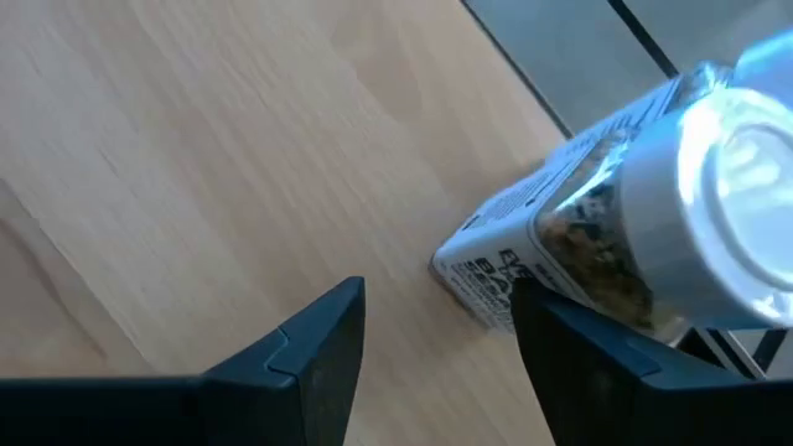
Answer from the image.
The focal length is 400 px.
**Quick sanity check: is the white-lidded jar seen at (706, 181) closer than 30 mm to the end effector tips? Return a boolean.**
False

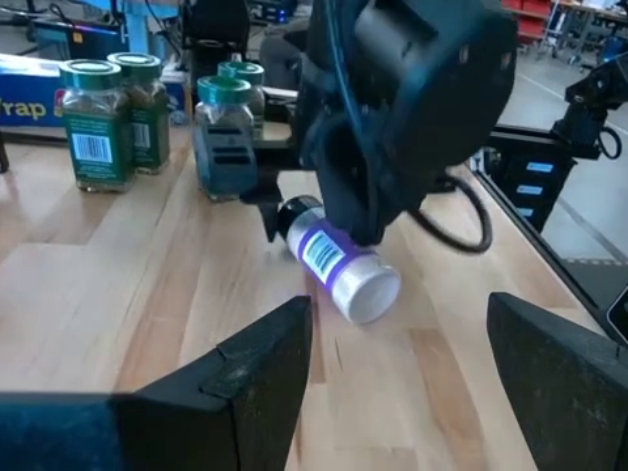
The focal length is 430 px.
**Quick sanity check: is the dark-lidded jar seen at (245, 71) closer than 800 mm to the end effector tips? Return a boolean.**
True

